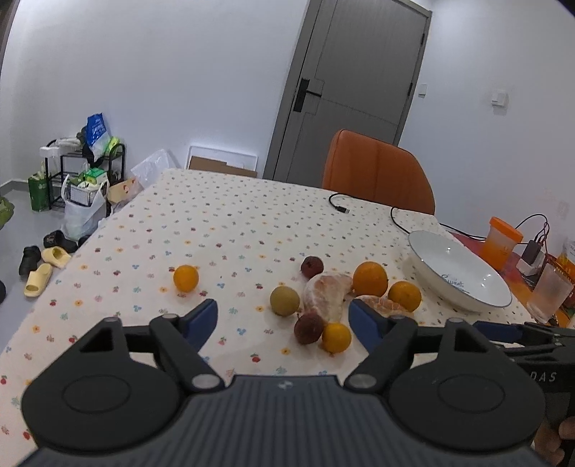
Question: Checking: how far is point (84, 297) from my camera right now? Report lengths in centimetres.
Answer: 18.1 centimetres.

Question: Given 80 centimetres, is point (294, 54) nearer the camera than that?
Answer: No.

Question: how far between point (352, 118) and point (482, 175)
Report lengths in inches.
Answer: 38.0 inches.

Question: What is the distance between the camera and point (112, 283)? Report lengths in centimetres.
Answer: 20.7 centimetres.

